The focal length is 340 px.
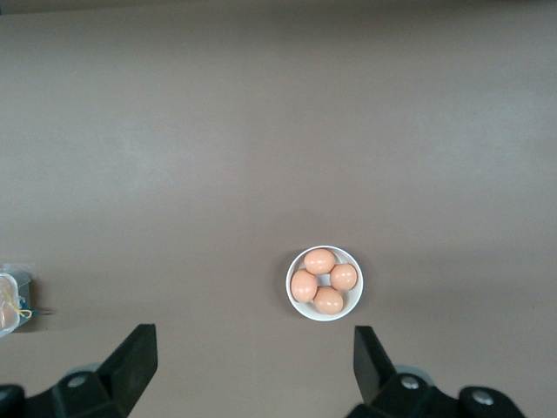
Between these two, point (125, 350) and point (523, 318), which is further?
point (523, 318)

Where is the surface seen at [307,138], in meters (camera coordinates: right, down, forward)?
(0.044, -0.117, 0.553)

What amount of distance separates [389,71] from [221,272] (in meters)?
0.43

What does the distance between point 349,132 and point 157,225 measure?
0.36 metres

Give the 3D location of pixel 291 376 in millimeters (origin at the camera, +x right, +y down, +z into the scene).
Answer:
(20, 287, 578)

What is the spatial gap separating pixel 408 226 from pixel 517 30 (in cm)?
35.7

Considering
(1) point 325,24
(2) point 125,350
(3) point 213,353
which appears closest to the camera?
(2) point 125,350

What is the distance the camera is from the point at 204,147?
56.0 cm

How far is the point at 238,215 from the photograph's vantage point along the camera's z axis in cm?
56.5

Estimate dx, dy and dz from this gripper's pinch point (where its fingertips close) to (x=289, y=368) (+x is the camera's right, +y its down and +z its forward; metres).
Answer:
(0.026, 0.213, 0.414)

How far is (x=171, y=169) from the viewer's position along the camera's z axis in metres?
0.56

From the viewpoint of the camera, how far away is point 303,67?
54.6 cm

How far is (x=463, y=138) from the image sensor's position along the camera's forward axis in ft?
1.78

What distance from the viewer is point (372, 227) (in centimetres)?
55.8

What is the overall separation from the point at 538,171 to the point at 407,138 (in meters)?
0.22

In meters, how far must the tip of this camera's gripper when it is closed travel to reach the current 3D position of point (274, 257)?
0.40

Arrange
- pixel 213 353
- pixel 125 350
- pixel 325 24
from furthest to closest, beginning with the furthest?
pixel 213 353, pixel 325 24, pixel 125 350

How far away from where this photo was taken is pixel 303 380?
577mm

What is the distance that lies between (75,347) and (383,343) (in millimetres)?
537

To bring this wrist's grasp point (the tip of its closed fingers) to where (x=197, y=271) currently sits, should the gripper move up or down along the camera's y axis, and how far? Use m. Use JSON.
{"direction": "down", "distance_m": 0.044}

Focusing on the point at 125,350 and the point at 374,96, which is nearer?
the point at 125,350

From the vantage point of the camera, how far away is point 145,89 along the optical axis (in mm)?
557

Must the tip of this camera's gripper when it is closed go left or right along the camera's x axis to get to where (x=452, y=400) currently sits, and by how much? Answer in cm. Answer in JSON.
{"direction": "right", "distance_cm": 6.4}

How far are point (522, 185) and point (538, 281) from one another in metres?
0.16

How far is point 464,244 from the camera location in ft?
1.82

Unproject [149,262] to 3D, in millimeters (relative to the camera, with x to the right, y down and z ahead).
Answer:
(-225, 90, 576)
